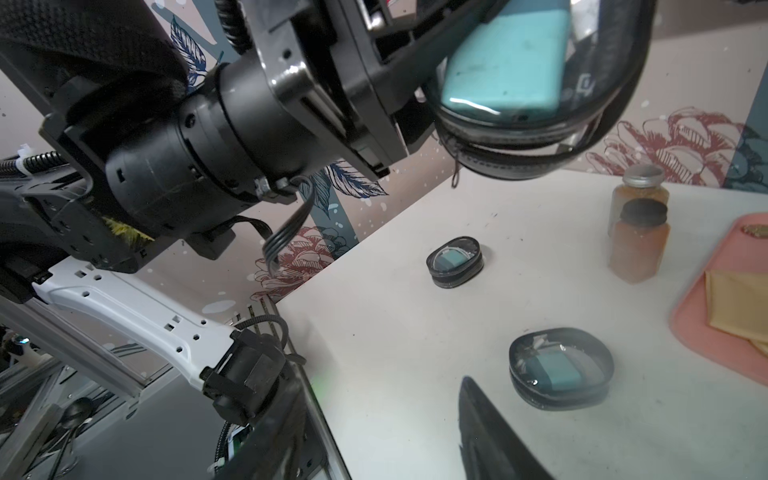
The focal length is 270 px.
To center the teal charger at (x=502, y=75) on the tool axis, the gripper moves 1.6 inches right and 3.7 inches up.
For the fingertips to be even with the teal charger at (x=502, y=75), the arm must advance 1.8 inches.
